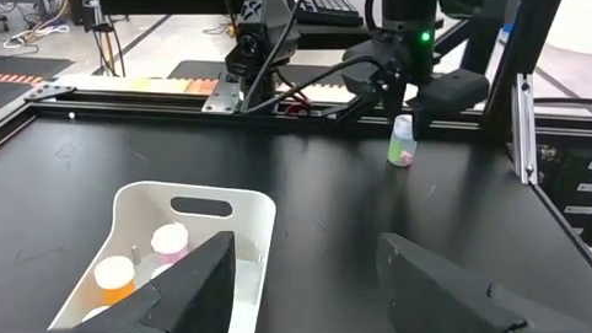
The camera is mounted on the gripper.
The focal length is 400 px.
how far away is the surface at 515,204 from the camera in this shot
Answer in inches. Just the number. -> 19.1
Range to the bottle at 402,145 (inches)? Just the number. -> 20.7
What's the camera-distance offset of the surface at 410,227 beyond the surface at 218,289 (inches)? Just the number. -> 14.1
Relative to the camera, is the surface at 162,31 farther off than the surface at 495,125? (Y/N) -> Y
